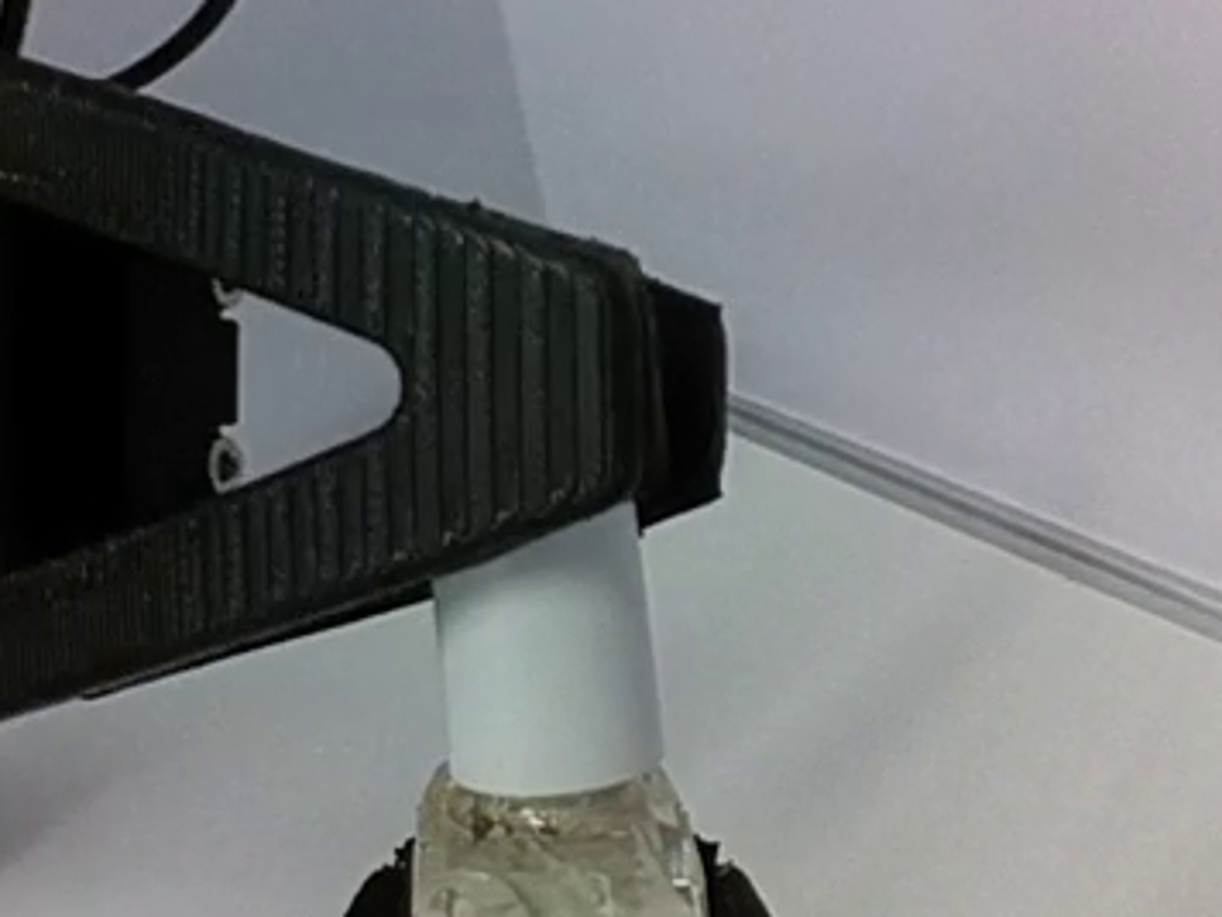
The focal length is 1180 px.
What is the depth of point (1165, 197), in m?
0.547
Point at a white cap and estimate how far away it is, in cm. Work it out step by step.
Position in the image: (544, 630)
Endpoints: (445, 668), (649, 644)
Size in pixels = sqrt((649 - 445)^2 + (668 - 644)^2) = 205 px
Actual size: about 1.5 cm
Depth = focal length * actual size / size in pixels = 1180 * 1.5 / 205 = 8.6 cm
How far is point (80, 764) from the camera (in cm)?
64.2
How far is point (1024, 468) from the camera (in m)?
0.699
